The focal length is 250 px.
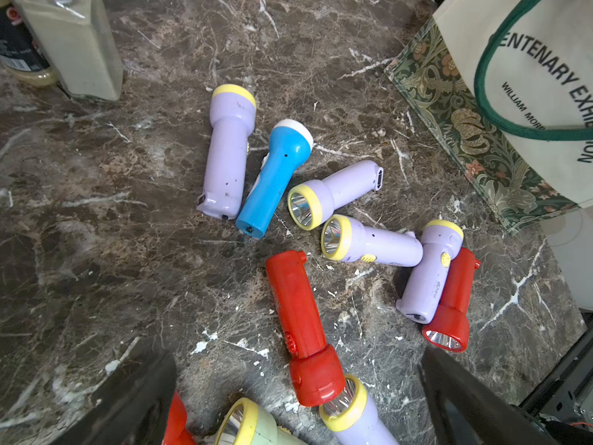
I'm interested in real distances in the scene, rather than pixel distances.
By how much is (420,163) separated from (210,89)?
31.2 centimetres

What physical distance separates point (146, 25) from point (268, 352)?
35.0cm

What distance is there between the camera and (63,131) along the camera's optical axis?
0.22 m

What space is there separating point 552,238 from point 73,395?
2.522ft

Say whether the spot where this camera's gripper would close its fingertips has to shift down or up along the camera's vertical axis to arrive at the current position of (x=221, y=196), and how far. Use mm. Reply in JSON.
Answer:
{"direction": "up", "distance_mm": 72}

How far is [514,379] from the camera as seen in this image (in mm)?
341

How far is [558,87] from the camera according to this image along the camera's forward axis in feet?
0.88

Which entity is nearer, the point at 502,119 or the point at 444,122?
the point at 502,119

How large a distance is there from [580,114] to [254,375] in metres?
0.42

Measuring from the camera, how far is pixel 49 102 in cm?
22.2

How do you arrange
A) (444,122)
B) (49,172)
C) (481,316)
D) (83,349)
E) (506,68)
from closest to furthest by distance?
(83,349) < (49,172) < (506,68) < (481,316) < (444,122)

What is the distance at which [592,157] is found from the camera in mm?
292

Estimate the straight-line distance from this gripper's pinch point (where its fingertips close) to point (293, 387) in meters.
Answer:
0.14

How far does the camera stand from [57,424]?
17.2 cm

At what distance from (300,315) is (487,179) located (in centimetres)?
39.1

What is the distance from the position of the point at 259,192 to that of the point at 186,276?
0.318ft

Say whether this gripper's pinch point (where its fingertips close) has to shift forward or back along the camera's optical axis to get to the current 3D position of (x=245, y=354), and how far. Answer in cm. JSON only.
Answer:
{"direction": "forward", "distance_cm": 13.1}

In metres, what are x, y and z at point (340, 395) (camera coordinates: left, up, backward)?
(-0.037, -0.138, -0.212)

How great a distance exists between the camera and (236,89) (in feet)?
0.79

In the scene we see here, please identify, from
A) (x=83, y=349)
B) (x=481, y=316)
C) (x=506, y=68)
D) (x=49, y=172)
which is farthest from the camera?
(x=481, y=316)

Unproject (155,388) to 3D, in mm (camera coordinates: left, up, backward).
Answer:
(45, -50, -81)

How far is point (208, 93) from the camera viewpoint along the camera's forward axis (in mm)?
282

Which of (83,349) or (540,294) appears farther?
(540,294)

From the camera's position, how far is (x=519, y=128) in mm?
301

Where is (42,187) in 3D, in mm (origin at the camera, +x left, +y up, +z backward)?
(208, 27, -204)

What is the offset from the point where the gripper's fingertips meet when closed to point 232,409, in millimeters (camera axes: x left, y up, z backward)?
(53, -93, -110)

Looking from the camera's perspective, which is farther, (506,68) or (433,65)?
(433,65)
